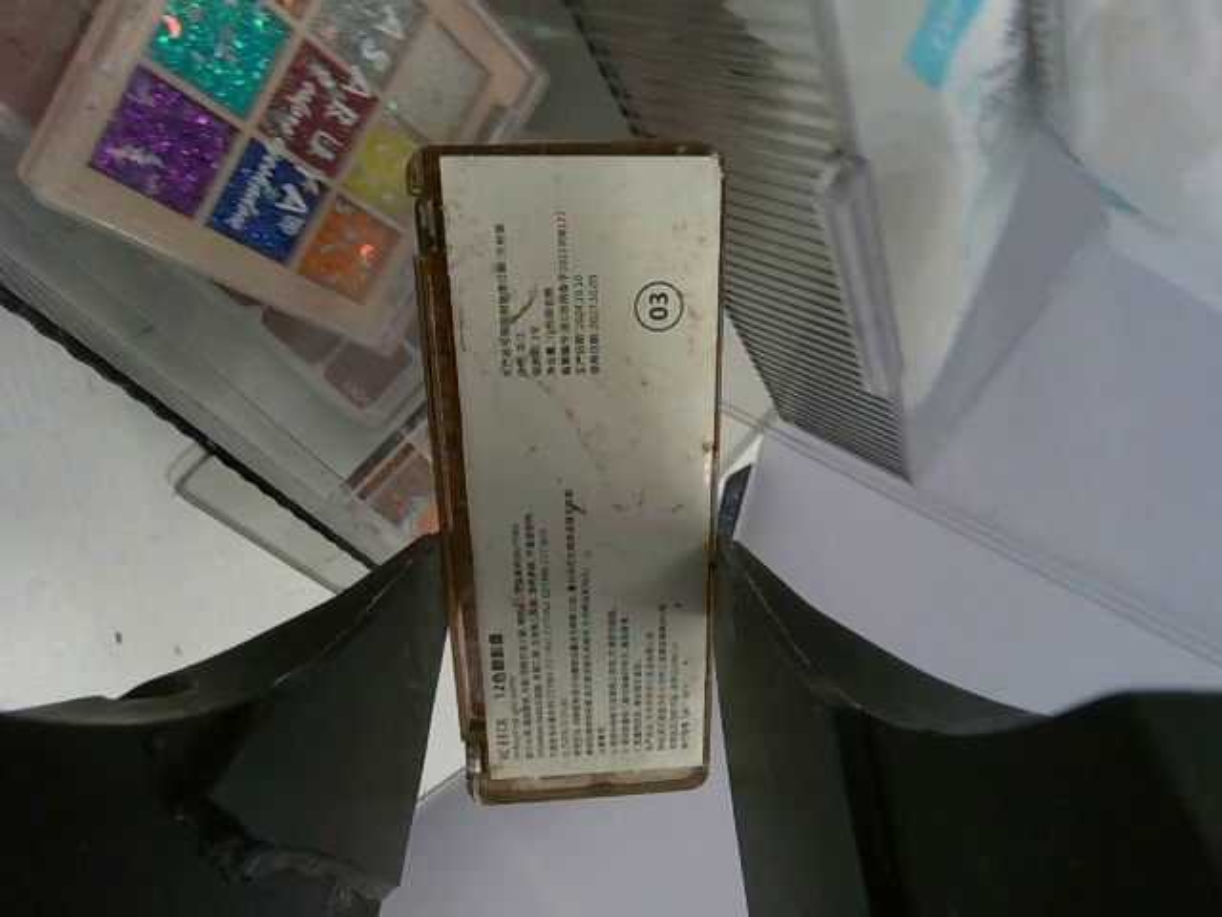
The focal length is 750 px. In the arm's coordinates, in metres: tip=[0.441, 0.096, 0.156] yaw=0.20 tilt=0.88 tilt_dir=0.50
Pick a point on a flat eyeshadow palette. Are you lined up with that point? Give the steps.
Flat eyeshadow palette: at (575, 461)
Where the gripper would land if lowered vertically: (579, 553)
Offset right in the image ≈ -0.002 m
Offset up in the image ≈ 0.025 m
Image right, in the arm's axes = (cos(yaw), sin(yaw)) = (cos(0.20), sin(0.20)) = (0.980, 0.199)
Image up, in the arm's axes = (-sin(yaw), cos(yaw)) = (-0.199, 0.980)
Move = offset right × image right + offset up × image up = -0.002 × (0.980, 0.199) + 0.025 × (-0.199, 0.980) = (-0.007, 0.024) m
Target = tip + move = (0.441, 0.096) + (-0.007, 0.024) = (0.434, 0.120) m
Length of the move = √((-0.007)² + 0.024²) = 0.025 m
Lined up (within 0.02 m)? 0.025 ≥ 0.02, so no
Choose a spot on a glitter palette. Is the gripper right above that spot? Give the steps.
Glitter palette: at (289, 134)
Where the gripper would land if lowered vertically: (579, 553)
Offset right in the image ≈ -0.009 m
Offset up in the image ≈ 0.070 m
Image right, in the arm's axes = (cos(yaw), sin(yaw)) = (cos(0.20), sin(0.20)) = (0.980, 0.199)
Image up, in the arm's axes = (-sin(yaw), cos(yaw)) = (-0.199, 0.980)
Move = offset right × image right + offset up × image up = -0.009 × (0.980, 0.199) + 0.070 × (-0.199, 0.980) = (-0.023, 0.067) m
Target = tip + move = (0.441, 0.096) + (-0.023, 0.067) = (0.418, 0.163) m
Length of the move = √((-0.023)² + 0.067²) = 0.071 m
Lined up (within 0.02 m)? 0.071 ≥ 0.02, so no
